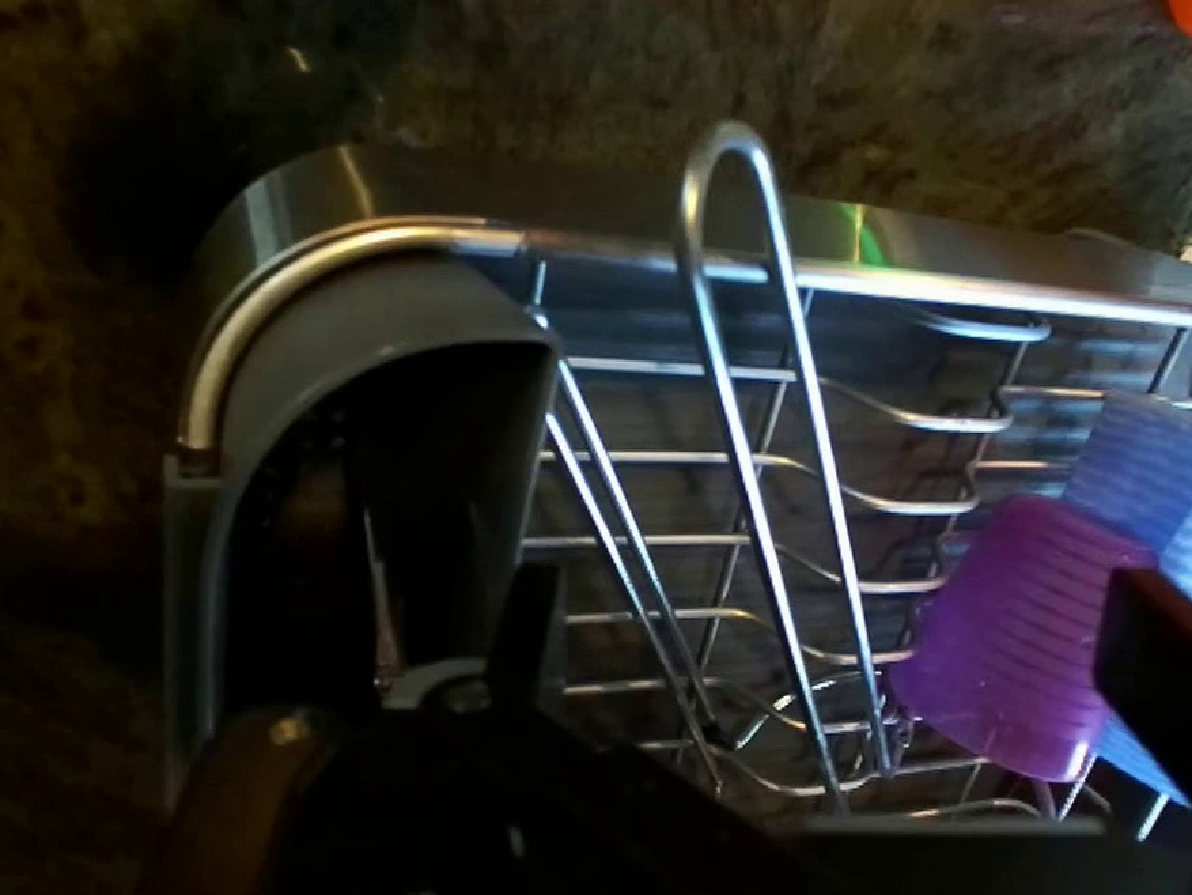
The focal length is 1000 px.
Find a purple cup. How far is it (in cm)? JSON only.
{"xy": [992, 684], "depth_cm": 34.1}
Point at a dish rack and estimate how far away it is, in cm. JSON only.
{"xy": [842, 369], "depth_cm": 31.8}
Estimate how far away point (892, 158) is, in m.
0.346
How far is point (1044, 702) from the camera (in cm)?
33.7
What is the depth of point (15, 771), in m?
0.340
